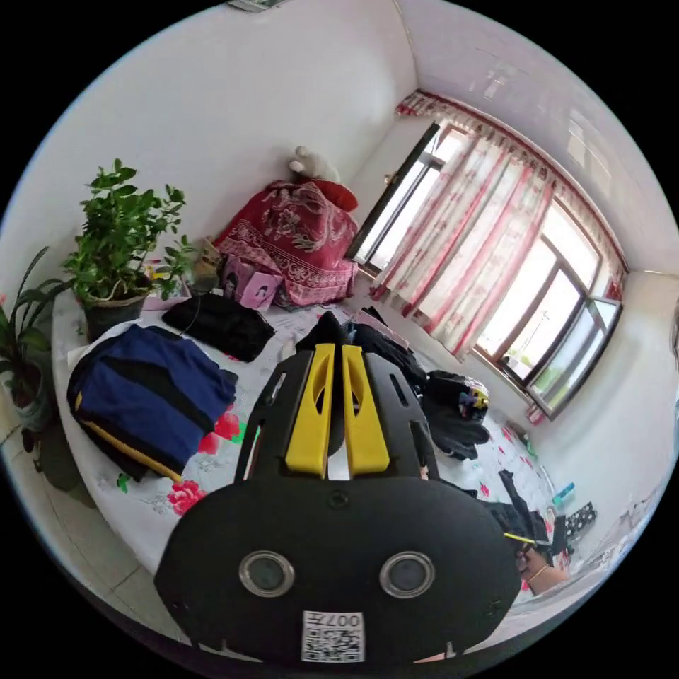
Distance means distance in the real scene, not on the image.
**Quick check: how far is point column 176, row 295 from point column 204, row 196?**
21.1 in

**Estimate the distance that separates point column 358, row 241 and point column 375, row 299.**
18.4 in

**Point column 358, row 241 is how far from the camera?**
46.9 in

